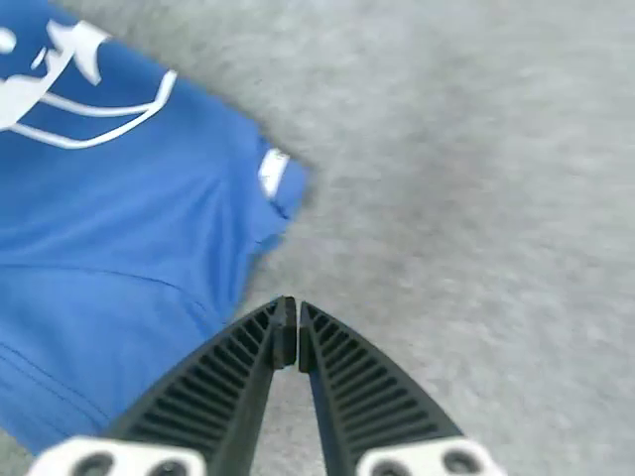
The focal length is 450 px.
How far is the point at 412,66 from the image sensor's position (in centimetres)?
31.1

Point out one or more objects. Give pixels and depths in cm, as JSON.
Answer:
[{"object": "small white tag", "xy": [271, 174], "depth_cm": 27.7}, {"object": "grey table cover", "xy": [476, 198], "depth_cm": 33.3}]

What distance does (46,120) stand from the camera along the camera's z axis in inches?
9.79

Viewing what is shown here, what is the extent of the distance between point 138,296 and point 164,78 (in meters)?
0.13

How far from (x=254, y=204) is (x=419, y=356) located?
6.39 inches

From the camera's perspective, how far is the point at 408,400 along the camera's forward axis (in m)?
0.09

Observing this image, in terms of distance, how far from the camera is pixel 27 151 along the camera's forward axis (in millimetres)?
247

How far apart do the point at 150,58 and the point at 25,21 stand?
2.58 inches

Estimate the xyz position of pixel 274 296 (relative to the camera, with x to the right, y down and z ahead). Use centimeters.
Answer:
(-2.6, 4.0, 29.2)

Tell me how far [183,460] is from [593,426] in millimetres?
423

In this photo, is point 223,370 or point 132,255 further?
point 132,255

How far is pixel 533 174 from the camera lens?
0.35 m

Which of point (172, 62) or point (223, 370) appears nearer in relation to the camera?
point (223, 370)

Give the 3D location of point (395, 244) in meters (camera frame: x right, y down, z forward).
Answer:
(0.057, 0.007, 0.315)

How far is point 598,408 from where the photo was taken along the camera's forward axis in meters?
0.38

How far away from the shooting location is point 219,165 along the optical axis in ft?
0.91

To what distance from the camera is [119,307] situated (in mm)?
265

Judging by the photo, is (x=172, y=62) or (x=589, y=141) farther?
(x=589, y=141)
